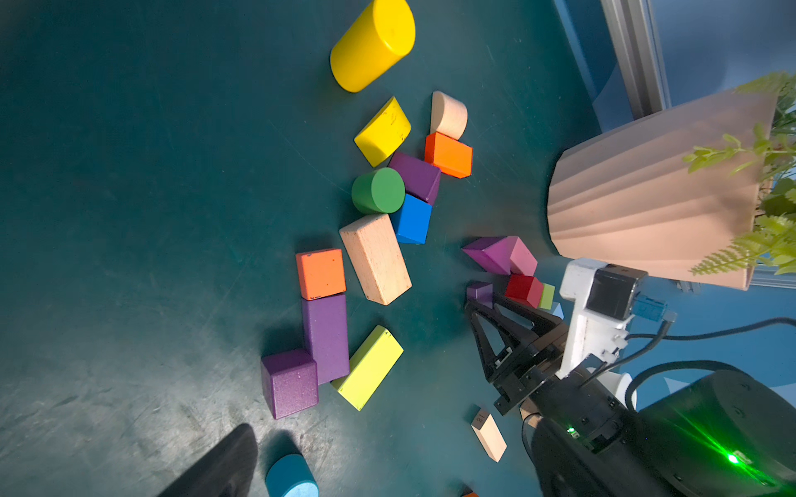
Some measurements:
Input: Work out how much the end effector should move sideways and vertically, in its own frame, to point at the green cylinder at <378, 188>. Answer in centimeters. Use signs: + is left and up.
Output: (1.0, 4.7)
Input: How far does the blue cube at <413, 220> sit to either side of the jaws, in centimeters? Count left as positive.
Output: -1.7
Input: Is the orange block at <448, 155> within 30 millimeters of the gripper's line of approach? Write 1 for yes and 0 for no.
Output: 0
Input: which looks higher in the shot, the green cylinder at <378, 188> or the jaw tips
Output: the green cylinder at <378, 188>
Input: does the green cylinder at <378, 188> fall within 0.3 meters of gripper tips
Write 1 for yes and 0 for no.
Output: 1
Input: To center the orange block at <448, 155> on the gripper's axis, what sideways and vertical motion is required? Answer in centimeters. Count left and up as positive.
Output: (-5.1, 6.1)
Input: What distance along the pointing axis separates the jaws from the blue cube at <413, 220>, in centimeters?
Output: 14.9
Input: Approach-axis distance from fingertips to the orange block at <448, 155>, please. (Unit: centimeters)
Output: 20.7
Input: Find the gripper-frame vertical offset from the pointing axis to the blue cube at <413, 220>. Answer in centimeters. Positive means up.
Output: 2.1
